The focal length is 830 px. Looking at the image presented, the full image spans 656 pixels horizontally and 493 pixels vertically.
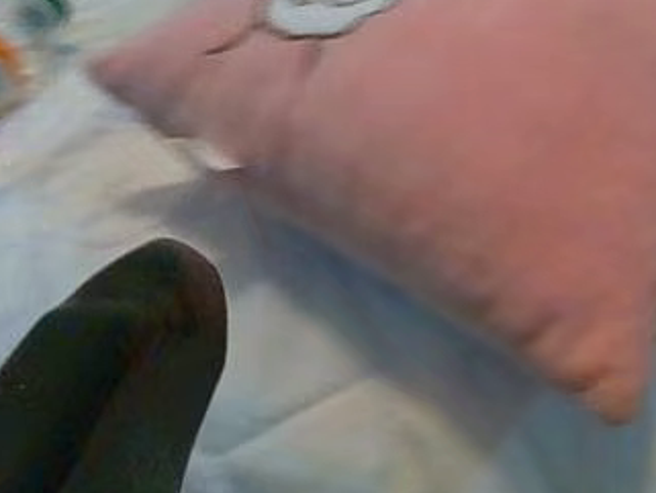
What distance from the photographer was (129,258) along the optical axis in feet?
0.31

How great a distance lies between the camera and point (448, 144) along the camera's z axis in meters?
0.27

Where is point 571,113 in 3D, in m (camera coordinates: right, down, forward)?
(0.081, -0.044, 0.268)

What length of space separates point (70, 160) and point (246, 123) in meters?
0.18

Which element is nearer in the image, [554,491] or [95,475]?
[95,475]

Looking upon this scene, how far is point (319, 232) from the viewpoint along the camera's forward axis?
294 mm

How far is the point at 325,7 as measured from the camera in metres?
0.33

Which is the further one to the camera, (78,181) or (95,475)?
(78,181)

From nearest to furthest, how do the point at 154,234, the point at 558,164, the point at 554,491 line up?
1. the point at 558,164
2. the point at 554,491
3. the point at 154,234

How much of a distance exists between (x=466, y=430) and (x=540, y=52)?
0.462 feet

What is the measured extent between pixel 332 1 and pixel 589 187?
135 millimetres

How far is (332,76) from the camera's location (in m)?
0.30

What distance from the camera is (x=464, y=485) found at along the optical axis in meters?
0.30

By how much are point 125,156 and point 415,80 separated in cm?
21.8

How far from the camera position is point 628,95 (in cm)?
27.6

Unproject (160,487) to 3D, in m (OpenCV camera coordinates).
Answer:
(-0.016, 0.023, 0.084)

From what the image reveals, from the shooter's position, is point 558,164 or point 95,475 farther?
point 558,164

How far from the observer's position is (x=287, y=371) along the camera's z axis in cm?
33.7

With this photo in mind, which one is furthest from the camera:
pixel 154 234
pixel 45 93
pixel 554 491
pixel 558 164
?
pixel 45 93

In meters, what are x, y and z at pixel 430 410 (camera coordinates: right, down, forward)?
(0.039, 0.062, 0.317)

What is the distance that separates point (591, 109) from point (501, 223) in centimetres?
5.5

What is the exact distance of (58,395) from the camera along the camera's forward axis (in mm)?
69

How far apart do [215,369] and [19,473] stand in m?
0.04
